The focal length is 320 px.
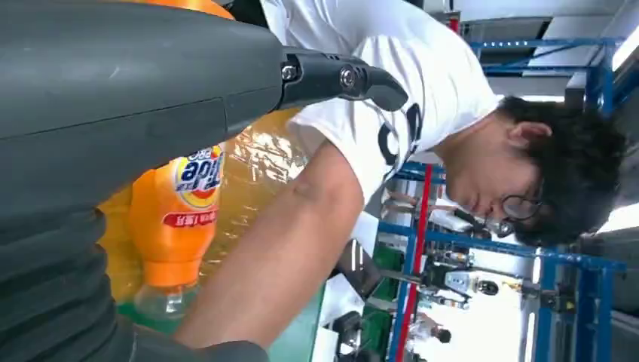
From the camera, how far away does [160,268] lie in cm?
28.7

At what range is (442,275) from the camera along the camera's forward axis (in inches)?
131.28

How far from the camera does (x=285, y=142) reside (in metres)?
0.548

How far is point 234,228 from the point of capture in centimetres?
45.7
